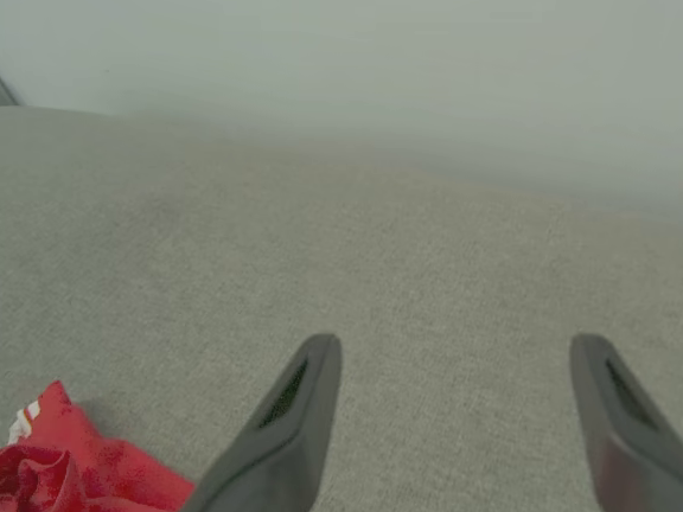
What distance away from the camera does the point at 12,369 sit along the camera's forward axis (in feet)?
1.242

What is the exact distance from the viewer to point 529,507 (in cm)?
24.5

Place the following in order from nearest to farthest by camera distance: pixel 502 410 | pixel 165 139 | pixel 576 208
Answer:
pixel 502 410 < pixel 576 208 < pixel 165 139

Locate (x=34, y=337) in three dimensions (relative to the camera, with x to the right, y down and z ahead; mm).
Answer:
(-190, 52, 394)

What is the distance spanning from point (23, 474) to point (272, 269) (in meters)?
0.187

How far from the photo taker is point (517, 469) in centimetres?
25.8

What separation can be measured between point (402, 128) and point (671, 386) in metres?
0.450

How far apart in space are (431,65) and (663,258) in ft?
1.073

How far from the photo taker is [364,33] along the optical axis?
23.88 inches

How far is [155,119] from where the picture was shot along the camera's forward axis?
90.8cm

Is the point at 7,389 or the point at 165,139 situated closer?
the point at 7,389

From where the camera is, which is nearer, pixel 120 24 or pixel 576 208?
pixel 576 208

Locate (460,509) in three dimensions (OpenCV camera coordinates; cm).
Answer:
(5.3, 11.6, 25.1)

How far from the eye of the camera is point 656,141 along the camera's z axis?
50.3cm

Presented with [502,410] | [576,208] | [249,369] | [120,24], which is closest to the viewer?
[502,410]

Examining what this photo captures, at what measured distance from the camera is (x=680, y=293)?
1.056ft

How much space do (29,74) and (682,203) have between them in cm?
96.4

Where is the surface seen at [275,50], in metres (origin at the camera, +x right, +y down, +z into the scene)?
(-0.069, -0.227, 0.689)

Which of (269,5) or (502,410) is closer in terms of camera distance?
(502,410)

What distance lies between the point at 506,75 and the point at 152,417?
16.77 inches

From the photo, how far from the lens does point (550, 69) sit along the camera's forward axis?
20.45 inches

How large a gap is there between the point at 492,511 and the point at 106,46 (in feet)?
2.658

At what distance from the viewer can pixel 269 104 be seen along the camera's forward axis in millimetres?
750
